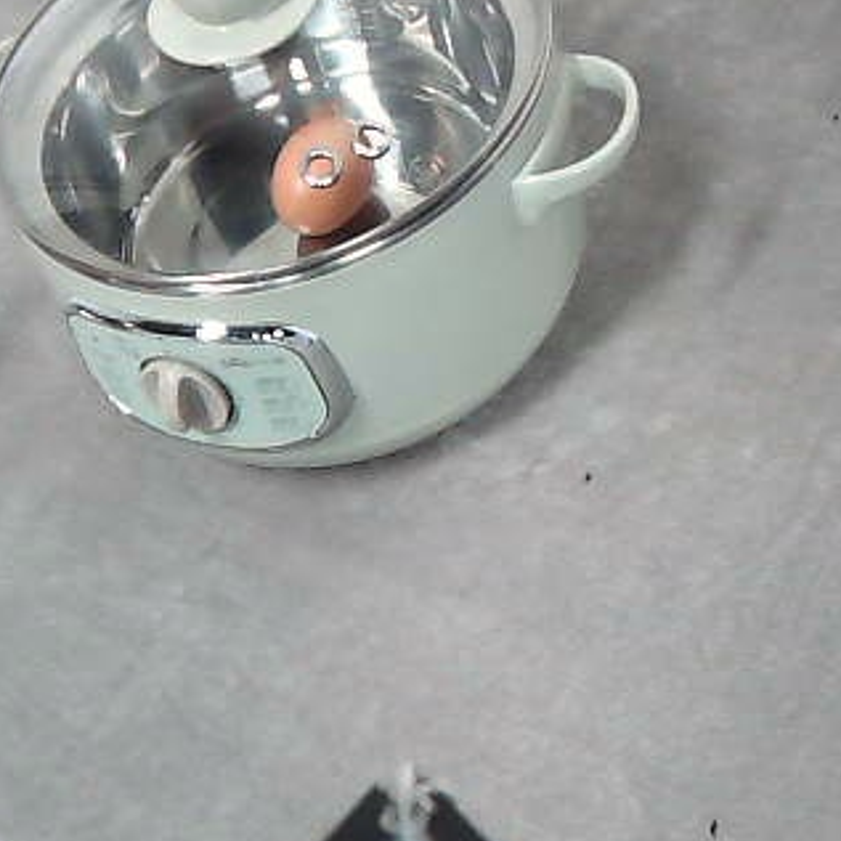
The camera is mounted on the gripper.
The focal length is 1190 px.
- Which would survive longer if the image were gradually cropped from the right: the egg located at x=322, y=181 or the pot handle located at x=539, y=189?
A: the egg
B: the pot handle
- A
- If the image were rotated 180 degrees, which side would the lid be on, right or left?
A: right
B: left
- A
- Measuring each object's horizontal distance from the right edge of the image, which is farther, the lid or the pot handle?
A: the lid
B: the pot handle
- A
